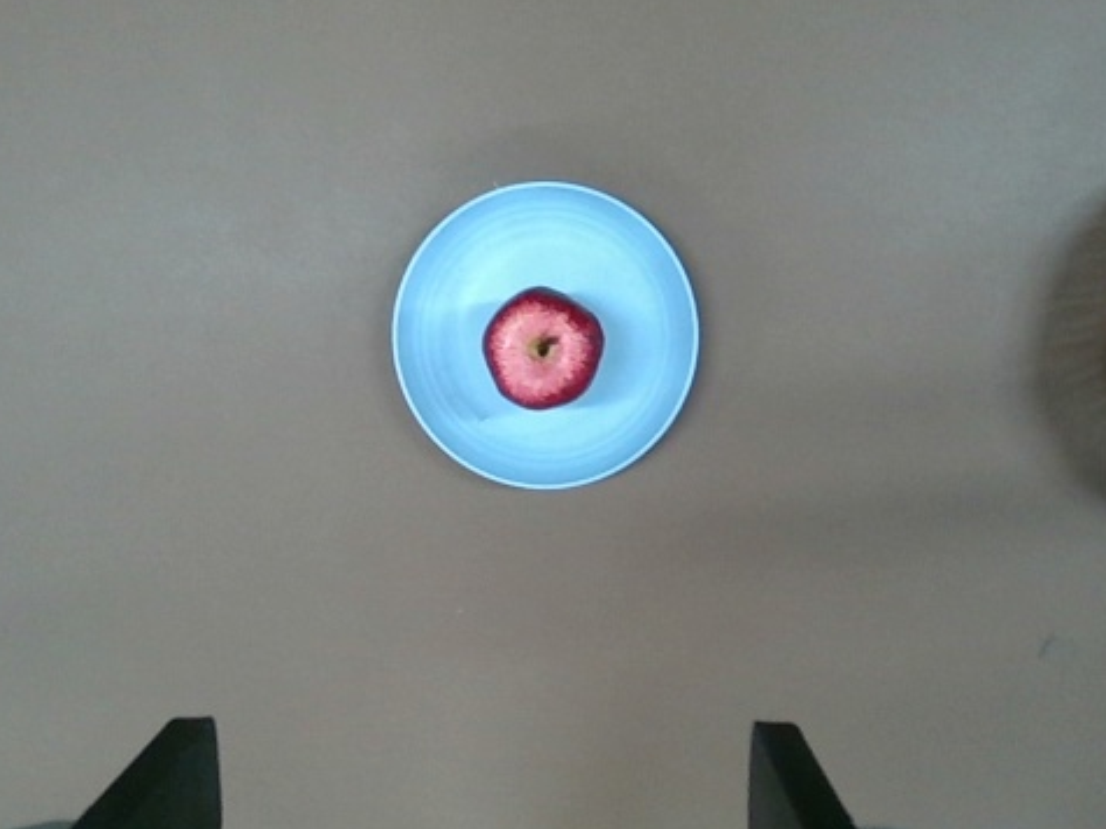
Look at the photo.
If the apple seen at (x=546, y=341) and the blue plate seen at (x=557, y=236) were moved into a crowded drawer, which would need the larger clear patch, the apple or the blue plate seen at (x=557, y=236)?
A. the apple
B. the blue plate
B.
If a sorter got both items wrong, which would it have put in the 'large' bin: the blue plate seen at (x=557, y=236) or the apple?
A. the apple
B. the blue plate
A.
